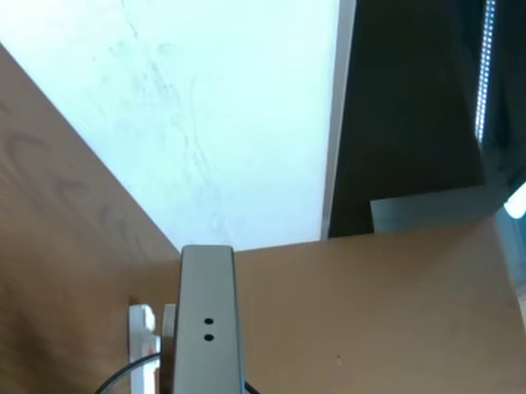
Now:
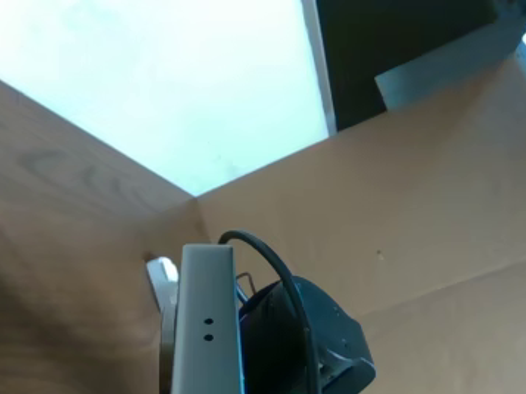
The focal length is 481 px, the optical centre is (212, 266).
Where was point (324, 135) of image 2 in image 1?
[316, 237]
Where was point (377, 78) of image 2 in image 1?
[372, 203]
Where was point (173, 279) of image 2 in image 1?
[149, 327]
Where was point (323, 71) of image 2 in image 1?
[331, 184]
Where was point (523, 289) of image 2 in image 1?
out of view
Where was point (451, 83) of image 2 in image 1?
[435, 226]
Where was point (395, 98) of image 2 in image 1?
[384, 224]
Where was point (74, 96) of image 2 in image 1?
[114, 142]
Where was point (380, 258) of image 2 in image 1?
[338, 363]
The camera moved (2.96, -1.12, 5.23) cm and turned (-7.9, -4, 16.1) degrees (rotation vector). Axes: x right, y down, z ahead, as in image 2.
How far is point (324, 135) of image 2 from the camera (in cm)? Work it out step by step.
Match in image 1: (316, 237)
Lens distortion: small
With the camera's turn undone = (316, 237) rotated by (7.9, 4, -16.1) degrees = (332, 135)
Parallax in x = 332 - 324 = 8 px, too small to triangulate
Estimated depth ~ 110.2 cm
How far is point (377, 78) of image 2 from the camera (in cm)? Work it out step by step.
Match in image 1: (372, 203)
Lens distortion: small
With the camera's turn undone = (372, 203) rotated by (7.9, 4, -16.1) degrees = (381, 82)
Parallax in x = 381 - 377 = 4 px, too small to triangulate
Estimated depth ~ 99.8 cm
